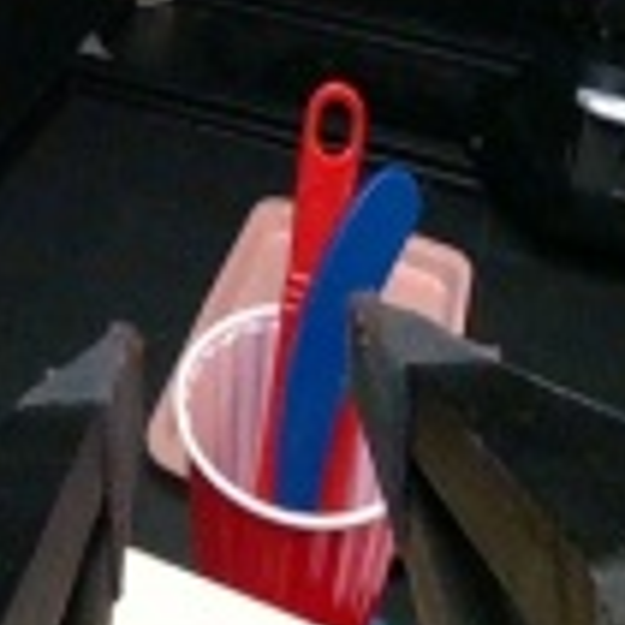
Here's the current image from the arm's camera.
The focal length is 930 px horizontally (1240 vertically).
Operator: Give a pixel on a red cup, and its distance along the optical axis in cm.
Robot: <270, 562>, 33.2 cm
Operator: Report the point-to-point distance between pixel <80, 20> and pixel <401, 80>. Measure in cm.
Robot: 28.7
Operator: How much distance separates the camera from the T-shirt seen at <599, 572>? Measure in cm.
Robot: can't see any T-shirt
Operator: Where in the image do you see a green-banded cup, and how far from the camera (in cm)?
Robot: green-banded cup not visible
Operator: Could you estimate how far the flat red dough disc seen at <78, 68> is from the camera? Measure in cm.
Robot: flat red dough disc not found
